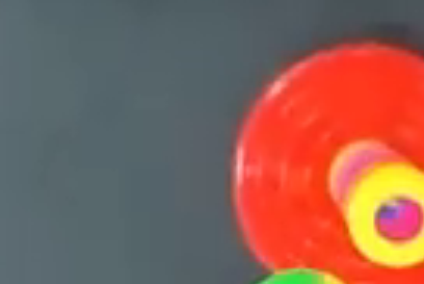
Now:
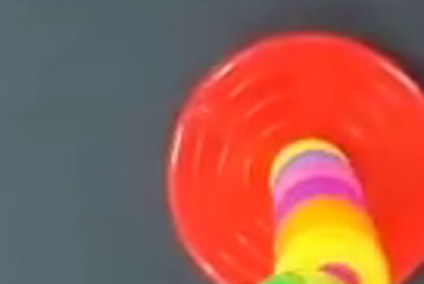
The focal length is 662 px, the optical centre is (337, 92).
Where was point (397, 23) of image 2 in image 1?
out of view
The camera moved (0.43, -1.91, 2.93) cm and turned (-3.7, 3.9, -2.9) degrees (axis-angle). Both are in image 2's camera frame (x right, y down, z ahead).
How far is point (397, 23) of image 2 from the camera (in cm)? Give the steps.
In image 1: out of view, so can't triangulate
Depth by eye ~ 40.7 cm
